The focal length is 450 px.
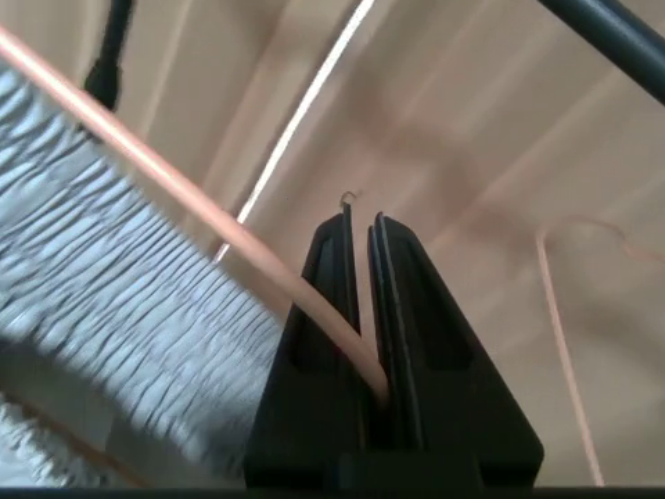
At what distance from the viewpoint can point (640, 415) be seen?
575mm

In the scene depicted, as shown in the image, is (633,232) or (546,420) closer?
(633,232)

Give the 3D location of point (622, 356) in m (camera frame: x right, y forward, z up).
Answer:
(0.357, 0.543, -0.132)

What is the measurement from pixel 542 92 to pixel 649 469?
551mm

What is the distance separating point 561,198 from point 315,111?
293 millimetres

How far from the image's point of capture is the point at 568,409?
2.031ft

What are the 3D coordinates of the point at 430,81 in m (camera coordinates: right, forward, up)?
(0.103, 0.467, 0.176)

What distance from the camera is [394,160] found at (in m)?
0.529

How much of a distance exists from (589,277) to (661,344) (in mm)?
120

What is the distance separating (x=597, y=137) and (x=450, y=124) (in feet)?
0.463

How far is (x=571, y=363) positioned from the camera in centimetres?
57.6

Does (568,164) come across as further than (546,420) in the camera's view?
No

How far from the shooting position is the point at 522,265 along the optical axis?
1.745ft

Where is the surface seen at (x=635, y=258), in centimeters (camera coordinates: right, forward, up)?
(32.6, 47.5, -1.0)

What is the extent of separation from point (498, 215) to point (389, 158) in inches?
5.53

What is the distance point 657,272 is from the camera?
1.552 ft

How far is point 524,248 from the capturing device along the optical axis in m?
0.521

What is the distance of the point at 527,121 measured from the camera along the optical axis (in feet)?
1.460

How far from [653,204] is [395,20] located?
0.315 meters

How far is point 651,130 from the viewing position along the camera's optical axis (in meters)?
0.410
